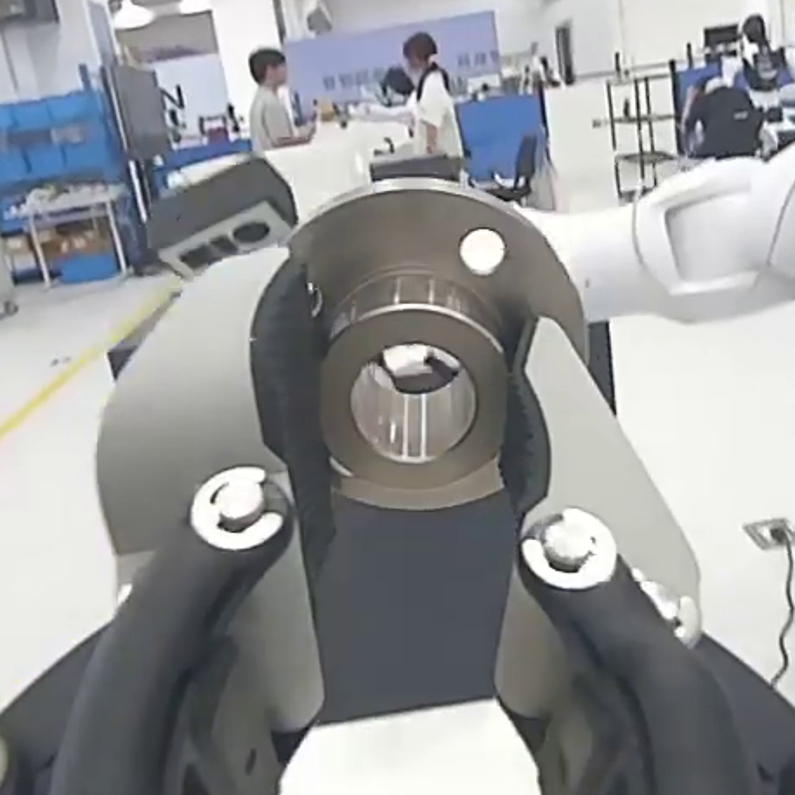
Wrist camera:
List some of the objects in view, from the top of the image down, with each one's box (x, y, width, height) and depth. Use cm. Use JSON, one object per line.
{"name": "black metal rack", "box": [606, 61, 76, 142], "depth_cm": 636.1}
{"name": "blue storage bin", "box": [43, 90, 61, 40], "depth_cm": 552.1}

